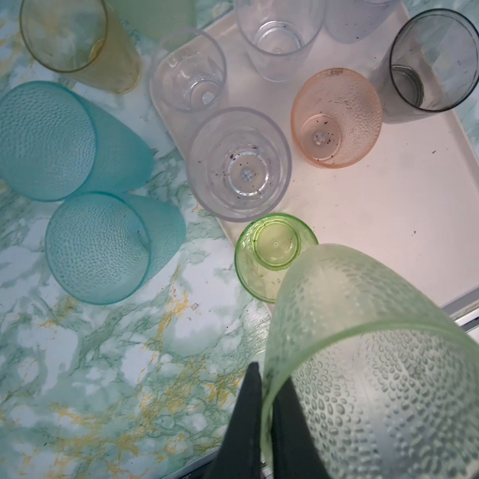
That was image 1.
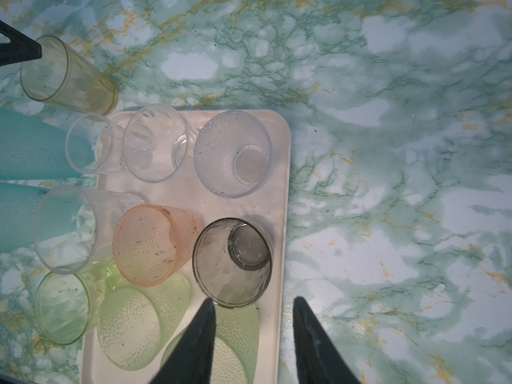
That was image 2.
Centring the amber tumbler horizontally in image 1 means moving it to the left.
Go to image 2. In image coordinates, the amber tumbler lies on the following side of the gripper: left.
